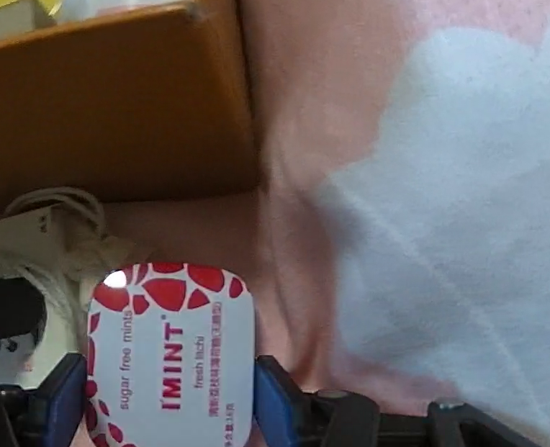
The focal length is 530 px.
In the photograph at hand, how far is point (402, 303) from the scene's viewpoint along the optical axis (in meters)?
0.116

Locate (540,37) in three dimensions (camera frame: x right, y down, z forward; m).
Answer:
(0.049, -0.033, 0.085)

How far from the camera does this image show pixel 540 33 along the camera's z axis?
3.32 inches

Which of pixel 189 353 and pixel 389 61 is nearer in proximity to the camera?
pixel 389 61

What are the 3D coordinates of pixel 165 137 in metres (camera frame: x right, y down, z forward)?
(-0.030, -0.024, 0.145)

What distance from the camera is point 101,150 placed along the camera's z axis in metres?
0.150

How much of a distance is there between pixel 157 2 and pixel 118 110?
2.37 inches

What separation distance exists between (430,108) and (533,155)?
2.3 cm

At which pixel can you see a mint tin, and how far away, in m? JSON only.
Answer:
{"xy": [169, 368], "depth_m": 0.126}

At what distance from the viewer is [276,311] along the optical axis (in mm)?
171

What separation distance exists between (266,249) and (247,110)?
0.051m

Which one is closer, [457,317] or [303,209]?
[457,317]

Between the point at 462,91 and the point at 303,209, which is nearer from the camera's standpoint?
the point at 462,91

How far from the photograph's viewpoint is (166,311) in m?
0.131

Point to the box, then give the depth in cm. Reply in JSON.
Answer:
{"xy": [6, 100], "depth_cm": 11.3}

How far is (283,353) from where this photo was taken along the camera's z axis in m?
0.168

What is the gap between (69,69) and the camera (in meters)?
0.104

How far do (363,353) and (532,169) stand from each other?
0.065 metres

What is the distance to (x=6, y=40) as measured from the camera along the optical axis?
0.091 m
